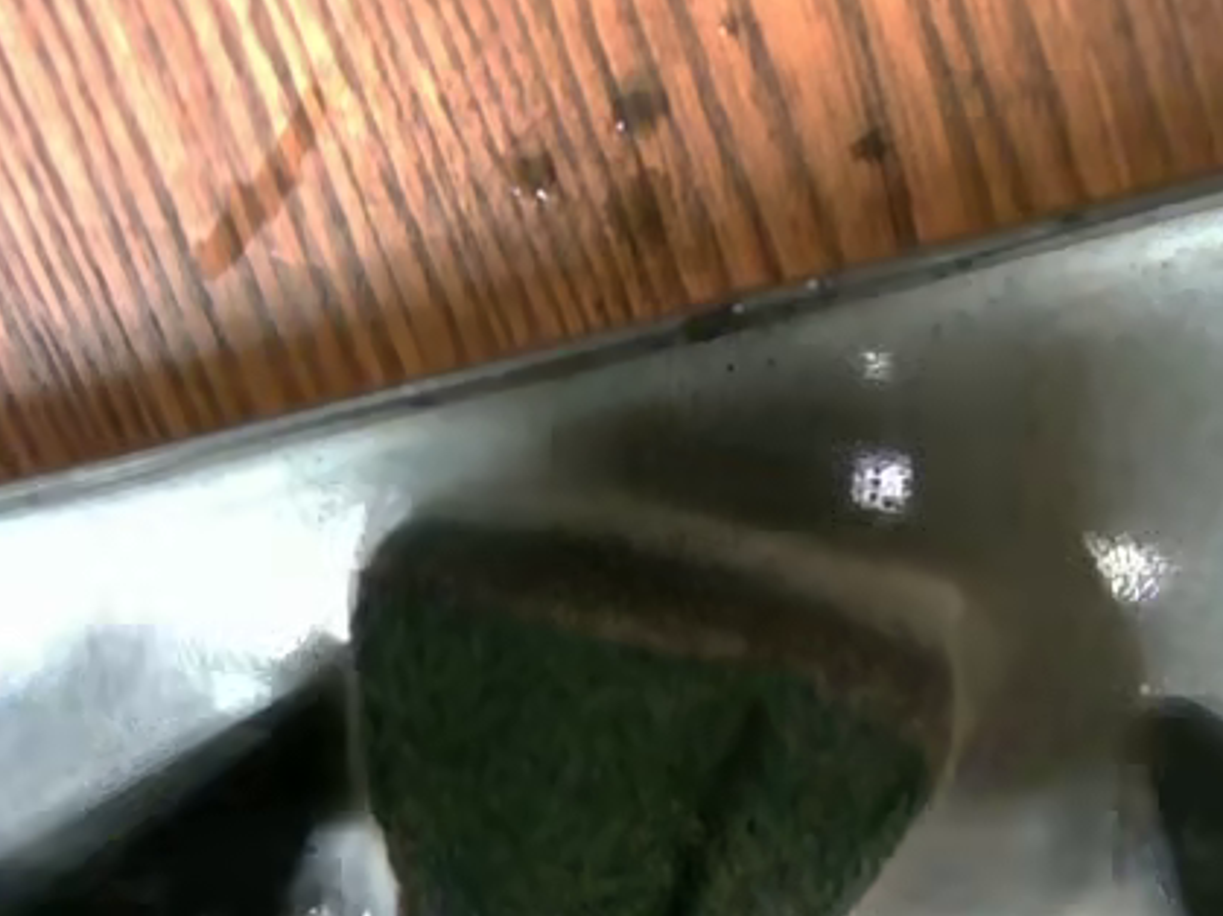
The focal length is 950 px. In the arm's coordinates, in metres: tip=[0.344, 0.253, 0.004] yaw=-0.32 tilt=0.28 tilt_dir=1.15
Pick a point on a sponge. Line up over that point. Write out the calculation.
Sponge: pixel (640, 736)
Spot straight below the gripper: (731, 740)
Error right in the picture ≈ -0.009 m
Error up in the picture ≈ 0.005 m
Picture right, in the arm's axes = (cos(yaw), sin(yaw)) = (cos(-0.32), sin(-0.32)) = (0.949, -0.315)
Picture up, in the arm's axes = (-sin(yaw), cos(yaw)) = (0.315, 0.949)
Move = error right × picture right + error up × picture up = -0.009 × (0.949, -0.315) + 0.005 × (0.315, 0.949) = (-0.007, 0.008) m
Goal = tip + move = (0.344, 0.253) + (-0.007, 0.008) = (0.337, 0.261) m
Length of the move = √((-0.007)² + 0.008²) = 0.011 m
Lined up already (within 0.02 m)? 0.011 < 0.02, so yes
